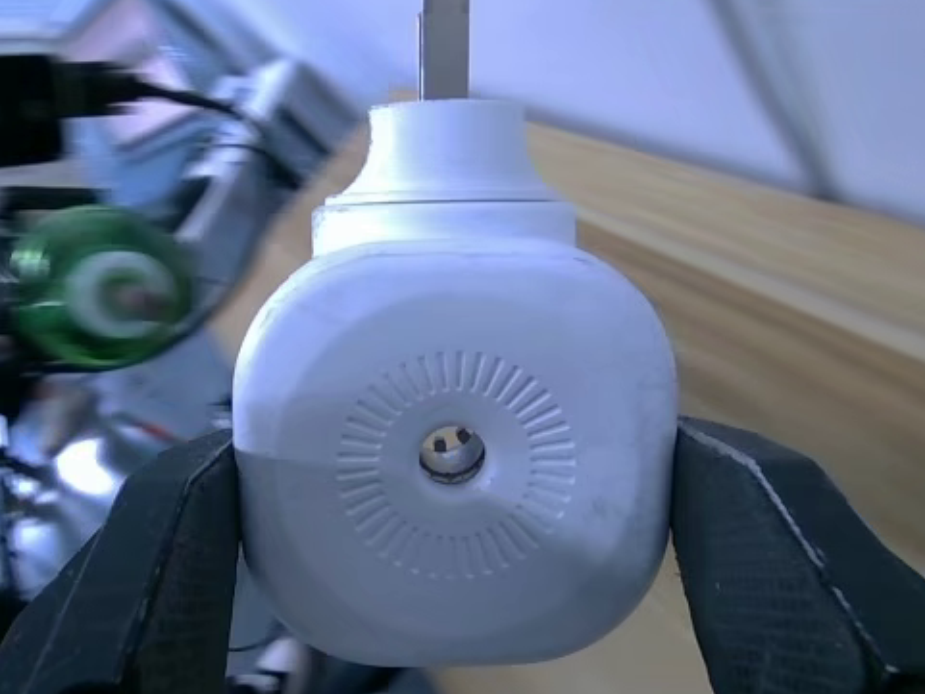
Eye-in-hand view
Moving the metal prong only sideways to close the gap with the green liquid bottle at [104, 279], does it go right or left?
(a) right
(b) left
b
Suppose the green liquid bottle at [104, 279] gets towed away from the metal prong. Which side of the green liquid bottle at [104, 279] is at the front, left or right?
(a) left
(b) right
a
